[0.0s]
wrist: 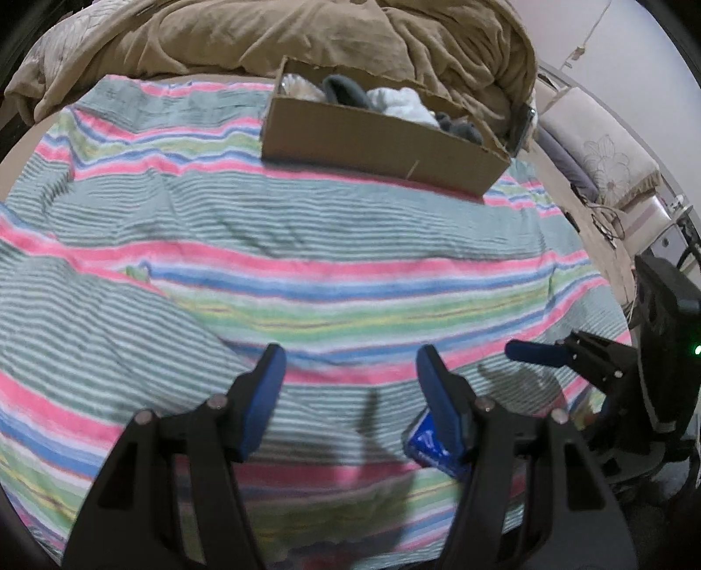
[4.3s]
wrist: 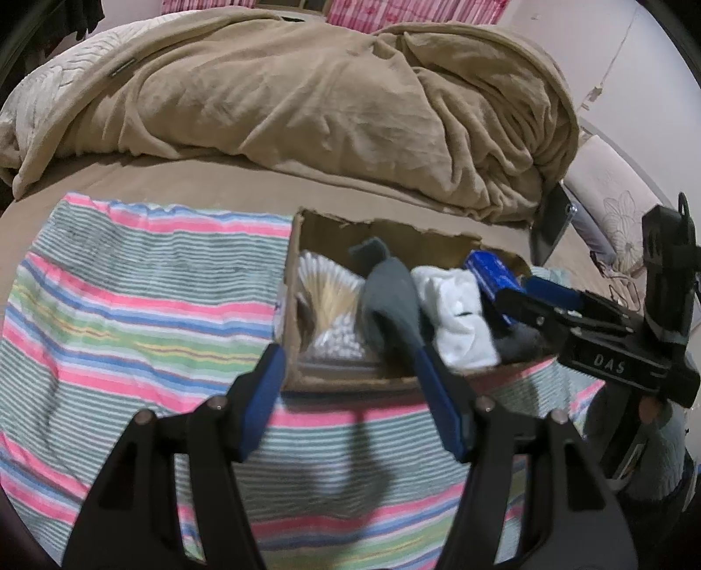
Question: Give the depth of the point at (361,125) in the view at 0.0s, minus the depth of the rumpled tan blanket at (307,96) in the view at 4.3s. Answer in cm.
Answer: -10.3

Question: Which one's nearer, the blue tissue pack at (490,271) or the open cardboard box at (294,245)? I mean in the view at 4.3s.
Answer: open cardboard box

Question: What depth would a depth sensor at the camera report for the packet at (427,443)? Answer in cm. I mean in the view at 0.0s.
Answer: 15.8

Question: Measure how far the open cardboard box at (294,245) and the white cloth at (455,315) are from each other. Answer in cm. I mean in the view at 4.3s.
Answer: 12.1

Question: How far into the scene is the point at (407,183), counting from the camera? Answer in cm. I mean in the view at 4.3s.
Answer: 41.1

